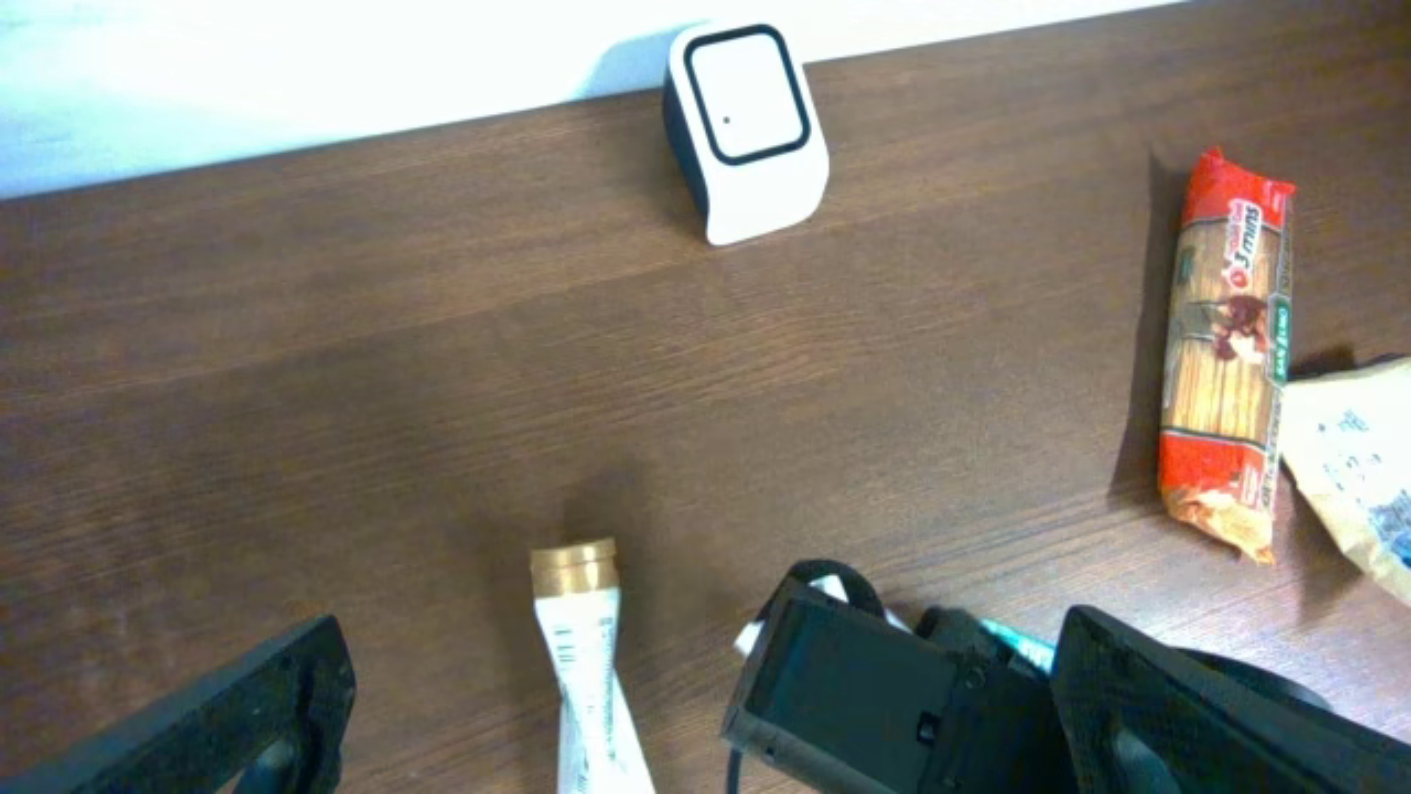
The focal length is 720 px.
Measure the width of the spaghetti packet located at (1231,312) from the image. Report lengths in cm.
8.6 cm
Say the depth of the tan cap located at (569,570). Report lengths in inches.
15.2 in
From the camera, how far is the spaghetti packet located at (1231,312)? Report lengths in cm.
52.6 cm
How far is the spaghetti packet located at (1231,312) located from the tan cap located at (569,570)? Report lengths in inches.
20.0 in
